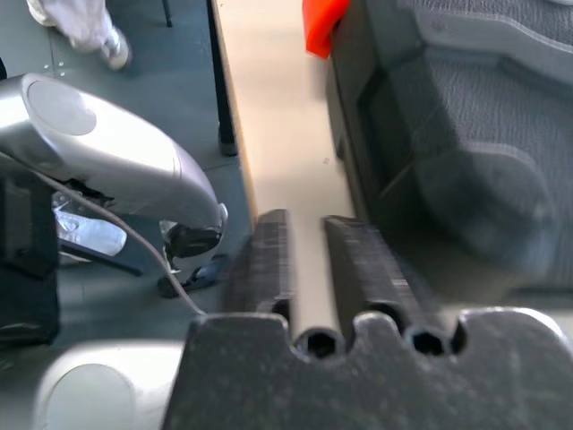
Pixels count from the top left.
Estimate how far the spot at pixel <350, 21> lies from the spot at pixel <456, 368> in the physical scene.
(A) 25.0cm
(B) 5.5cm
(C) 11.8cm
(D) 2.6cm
C
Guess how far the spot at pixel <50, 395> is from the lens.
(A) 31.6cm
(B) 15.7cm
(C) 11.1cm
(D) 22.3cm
D
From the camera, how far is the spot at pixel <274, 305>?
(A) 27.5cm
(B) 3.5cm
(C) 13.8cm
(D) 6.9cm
D
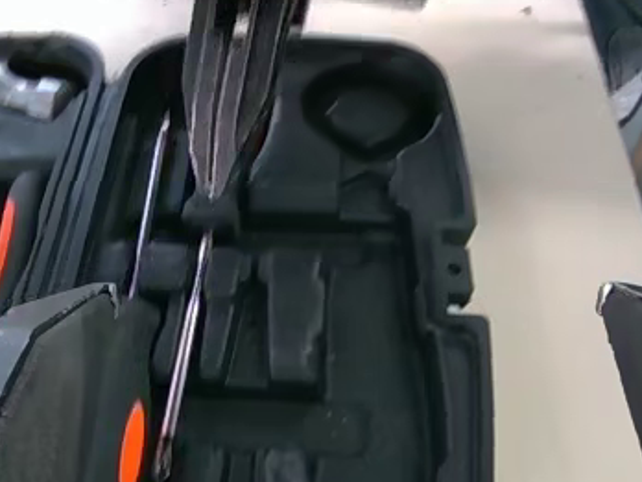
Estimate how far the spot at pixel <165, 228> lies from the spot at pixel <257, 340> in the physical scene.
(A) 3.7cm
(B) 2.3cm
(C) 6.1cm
C
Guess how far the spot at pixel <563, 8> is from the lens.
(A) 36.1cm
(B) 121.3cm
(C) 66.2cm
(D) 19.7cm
A
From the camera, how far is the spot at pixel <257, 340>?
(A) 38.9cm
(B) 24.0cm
B
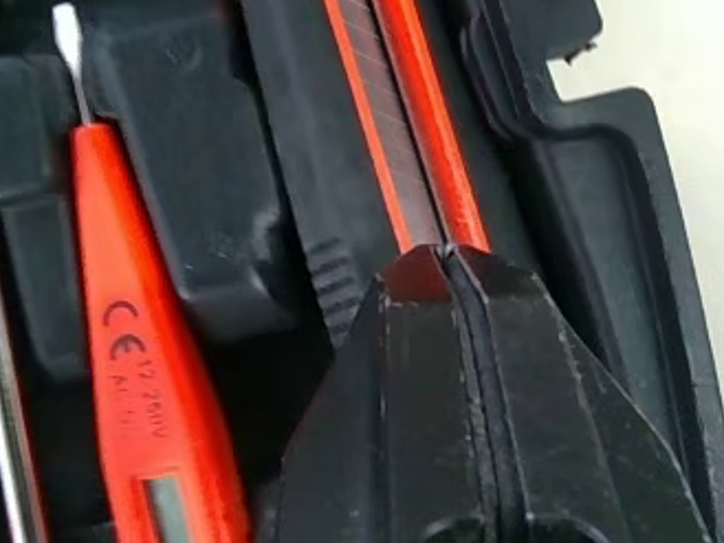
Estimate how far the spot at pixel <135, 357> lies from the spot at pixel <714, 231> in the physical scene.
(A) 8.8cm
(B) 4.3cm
A
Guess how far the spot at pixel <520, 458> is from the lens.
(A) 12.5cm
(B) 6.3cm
B
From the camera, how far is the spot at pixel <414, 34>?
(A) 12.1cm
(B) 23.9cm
A
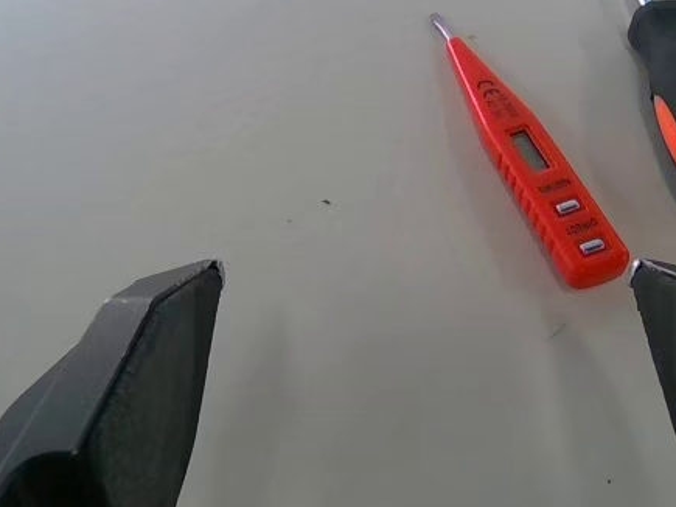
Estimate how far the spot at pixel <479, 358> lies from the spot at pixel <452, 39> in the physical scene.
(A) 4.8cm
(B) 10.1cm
B
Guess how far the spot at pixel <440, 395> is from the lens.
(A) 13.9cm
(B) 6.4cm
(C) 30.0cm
A
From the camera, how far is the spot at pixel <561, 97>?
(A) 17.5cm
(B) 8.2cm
A
